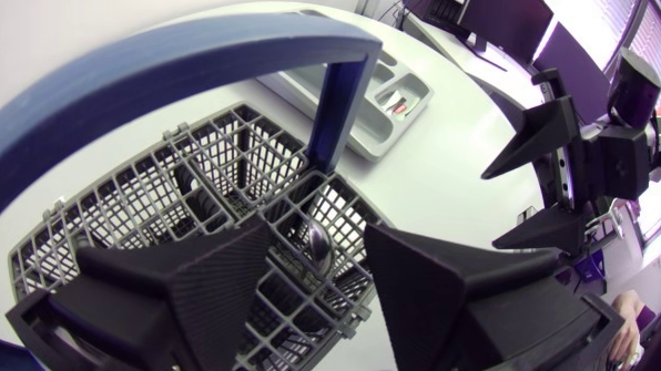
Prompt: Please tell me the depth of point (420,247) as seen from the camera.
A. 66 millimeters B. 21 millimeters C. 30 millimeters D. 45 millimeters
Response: A

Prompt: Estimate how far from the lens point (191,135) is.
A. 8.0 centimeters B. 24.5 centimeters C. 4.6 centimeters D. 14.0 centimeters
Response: D

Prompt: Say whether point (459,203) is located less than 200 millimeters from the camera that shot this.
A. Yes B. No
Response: B

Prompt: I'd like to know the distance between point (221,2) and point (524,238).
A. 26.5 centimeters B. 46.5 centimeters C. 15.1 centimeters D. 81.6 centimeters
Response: D

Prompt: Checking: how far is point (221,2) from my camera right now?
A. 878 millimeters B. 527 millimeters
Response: B

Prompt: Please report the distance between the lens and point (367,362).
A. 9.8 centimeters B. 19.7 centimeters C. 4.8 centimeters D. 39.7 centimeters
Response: B

